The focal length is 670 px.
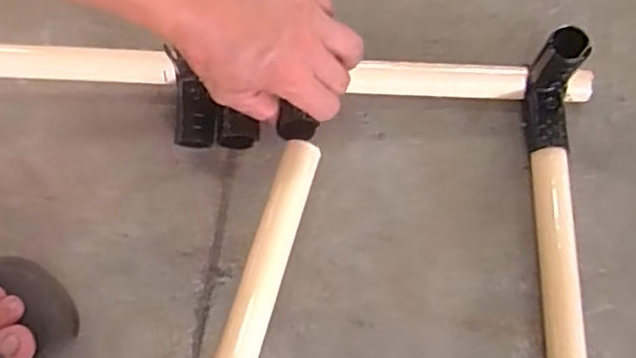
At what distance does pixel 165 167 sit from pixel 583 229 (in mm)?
352

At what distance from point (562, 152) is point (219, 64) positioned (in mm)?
285

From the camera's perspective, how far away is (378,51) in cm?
59.8

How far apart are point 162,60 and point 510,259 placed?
1.075 ft

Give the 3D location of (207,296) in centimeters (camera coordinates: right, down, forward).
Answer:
(-8.6, 9.2, 52.0)

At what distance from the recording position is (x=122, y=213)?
1.786ft

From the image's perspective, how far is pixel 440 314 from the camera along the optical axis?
0.524m

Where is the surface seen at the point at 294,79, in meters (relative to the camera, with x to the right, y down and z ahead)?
(-0.016, -0.067, 0.448)

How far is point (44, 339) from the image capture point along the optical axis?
49.2 cm

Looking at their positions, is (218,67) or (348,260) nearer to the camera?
(218,67)

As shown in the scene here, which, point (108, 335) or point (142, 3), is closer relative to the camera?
point (142, 3)

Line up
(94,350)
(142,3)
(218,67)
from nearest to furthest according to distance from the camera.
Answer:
(142,3) < (218,67) < (94,350)

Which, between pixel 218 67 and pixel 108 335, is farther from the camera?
pixel 108 335

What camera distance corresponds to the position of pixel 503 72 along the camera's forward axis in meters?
0.567

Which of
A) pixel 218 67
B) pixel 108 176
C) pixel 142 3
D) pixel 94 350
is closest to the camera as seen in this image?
pixel 142 3

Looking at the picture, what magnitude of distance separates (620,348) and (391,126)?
25.5 cm

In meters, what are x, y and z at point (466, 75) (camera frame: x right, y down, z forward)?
(0.126, -0.088, 0.566)

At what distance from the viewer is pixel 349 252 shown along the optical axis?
536 mm

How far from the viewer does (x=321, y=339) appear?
512 millimetres

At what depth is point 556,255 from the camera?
0.529 meters

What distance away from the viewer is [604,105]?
1.935 feet

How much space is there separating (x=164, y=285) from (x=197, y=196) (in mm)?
77

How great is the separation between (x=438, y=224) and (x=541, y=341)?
0.120 metres
